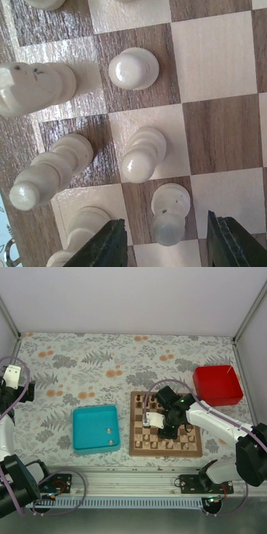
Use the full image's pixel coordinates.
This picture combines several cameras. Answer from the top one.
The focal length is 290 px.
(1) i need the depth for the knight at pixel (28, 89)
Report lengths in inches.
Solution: ~3.5 in
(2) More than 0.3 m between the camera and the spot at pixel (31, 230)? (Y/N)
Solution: N
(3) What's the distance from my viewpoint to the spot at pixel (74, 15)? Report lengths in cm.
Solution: ~11.3 cm
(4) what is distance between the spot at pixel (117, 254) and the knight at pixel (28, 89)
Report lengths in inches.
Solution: ~2.1 in
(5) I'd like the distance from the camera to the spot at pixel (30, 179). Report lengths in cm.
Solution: ~8.9 cm
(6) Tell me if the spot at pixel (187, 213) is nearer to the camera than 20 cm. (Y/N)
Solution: Y
